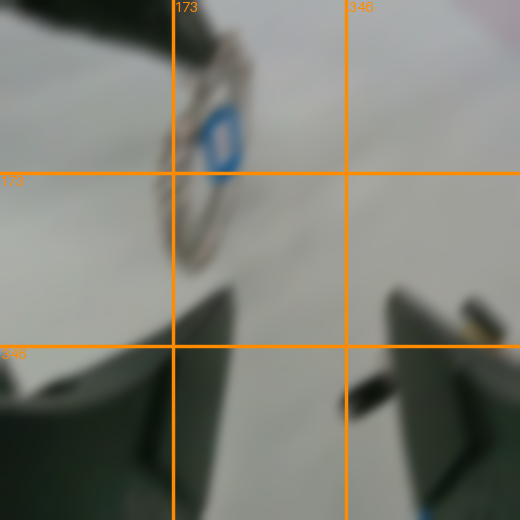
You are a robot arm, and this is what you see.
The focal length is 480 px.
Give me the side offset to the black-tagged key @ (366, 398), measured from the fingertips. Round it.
Right: 4cm.
